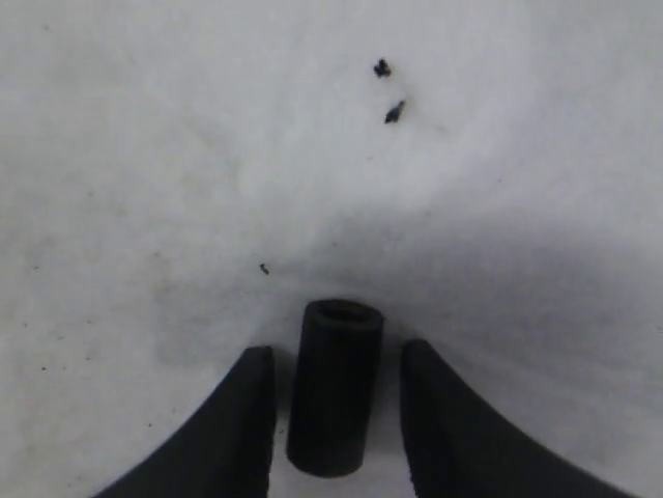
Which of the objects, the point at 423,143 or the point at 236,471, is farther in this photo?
the point at 423,143

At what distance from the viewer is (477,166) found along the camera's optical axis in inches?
4.16

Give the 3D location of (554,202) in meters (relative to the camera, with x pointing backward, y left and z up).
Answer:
(-0.106, -0.046, 0.005)

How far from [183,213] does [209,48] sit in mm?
35

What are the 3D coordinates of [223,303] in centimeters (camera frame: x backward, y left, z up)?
(-11.4, 2.5, -1.7)

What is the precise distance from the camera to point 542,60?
0.330 feet

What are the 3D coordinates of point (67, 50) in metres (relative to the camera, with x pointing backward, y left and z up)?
(-0.104, 0.055, 0.036)

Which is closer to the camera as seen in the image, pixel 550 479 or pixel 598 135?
pixel 550 479

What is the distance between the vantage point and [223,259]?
0.368 feet

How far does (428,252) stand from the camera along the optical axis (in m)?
0.110

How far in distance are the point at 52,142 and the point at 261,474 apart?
0.081 metres

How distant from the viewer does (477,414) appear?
84 millimetres

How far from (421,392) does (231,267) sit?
4.8 centimetres

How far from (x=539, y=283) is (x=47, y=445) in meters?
0.121

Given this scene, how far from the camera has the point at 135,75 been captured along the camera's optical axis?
10.5 cm

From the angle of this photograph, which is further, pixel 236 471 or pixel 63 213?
pixel 63 213

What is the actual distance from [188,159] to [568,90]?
0.259 feet

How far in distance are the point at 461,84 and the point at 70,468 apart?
0.127 meters

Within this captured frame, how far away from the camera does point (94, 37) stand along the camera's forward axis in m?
0.104

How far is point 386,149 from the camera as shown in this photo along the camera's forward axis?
10.6 cm

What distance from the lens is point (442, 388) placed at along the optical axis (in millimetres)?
93
